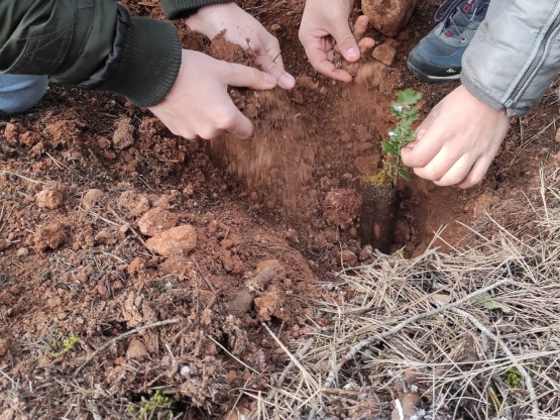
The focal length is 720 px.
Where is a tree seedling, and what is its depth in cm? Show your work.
Location: (388, 176)
Edge pixels: (372, 244), (411, 89)
Span in pixels = √((411 - 372)² + (244 - 89)²) = 160 px
True span ≈ 20.1 cm
Distance = focal length × true span / span in pixels = 720 × 20.1 / 160 = 90.5 cm
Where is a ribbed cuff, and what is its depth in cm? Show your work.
Location: (146, 63)
Edge pixels: (132, 101), (162, 21)
Span in pixels = √((162 - 132)² + (101 - 21)²) = 85 px
True span ≈ 8.5 cm
Distance = focal length × true span / span in pixels = 720 × 8.5 / 85 = 72.0 cm
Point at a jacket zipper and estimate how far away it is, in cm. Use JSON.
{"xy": [548, 35], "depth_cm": 70.9}
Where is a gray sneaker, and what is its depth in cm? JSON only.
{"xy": [452, 31], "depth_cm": 98.6}
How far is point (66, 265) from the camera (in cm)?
69.3
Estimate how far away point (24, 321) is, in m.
0.65
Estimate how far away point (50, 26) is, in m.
0.67
